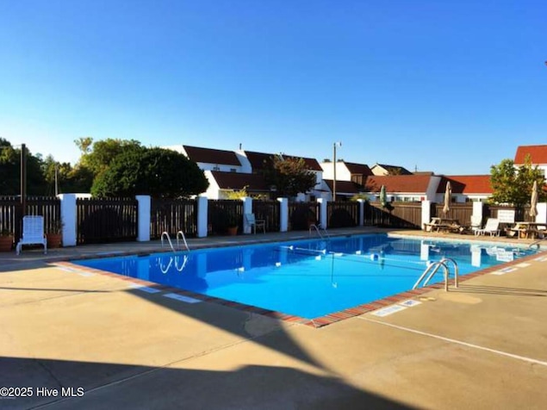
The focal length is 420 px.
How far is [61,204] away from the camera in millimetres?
13079

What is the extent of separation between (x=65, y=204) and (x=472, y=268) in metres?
12.3

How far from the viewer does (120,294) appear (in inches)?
257

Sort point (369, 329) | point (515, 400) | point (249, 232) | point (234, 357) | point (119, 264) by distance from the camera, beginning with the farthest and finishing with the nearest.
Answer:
point (249, 232) → point (119, 264) → point (369, 329) → point (234, 357) → point (515, 400)

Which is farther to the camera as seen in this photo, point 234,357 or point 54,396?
point 234,357

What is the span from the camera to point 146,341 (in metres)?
4.35

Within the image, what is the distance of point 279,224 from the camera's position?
68.2 feet

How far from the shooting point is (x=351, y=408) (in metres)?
2.96

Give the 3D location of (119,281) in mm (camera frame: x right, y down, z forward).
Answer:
(-2764, 1367, 7532)

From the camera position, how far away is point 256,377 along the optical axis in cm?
345

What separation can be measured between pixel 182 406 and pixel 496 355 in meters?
2.99

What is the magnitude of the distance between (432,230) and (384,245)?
567 cm

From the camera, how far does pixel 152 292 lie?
6.62 m

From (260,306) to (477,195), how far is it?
4594 centimetres

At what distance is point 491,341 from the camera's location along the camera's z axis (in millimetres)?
4460

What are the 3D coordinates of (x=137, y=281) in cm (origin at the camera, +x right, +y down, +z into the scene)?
(-244, 137, 753)

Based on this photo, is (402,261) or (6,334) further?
(402,261)

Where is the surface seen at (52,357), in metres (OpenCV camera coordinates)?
(-2.04, 1.41, 3.89)

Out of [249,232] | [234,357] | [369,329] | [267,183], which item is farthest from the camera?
[267,183]

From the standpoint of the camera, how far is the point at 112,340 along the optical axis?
4377mm

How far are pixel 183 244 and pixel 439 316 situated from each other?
1049cm

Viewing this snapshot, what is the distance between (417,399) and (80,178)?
55609mm

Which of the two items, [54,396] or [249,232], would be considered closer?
[54,396]
